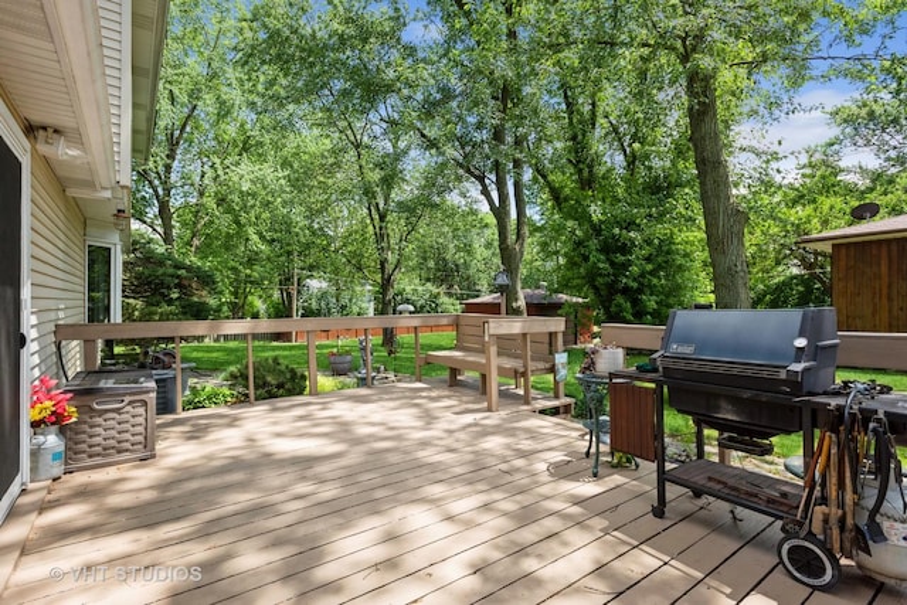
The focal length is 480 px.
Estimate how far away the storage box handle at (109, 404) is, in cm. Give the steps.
Edges: (90, 406), (128, 403)
Actual size: about 25.4 cm
Size in the image = sqrt((128 - 90)^2 + (406 - 403)^2) = 38 px
Depth = focal length * actual size / size in the image = 480 * 25.4 / 38 = 320.8 cm
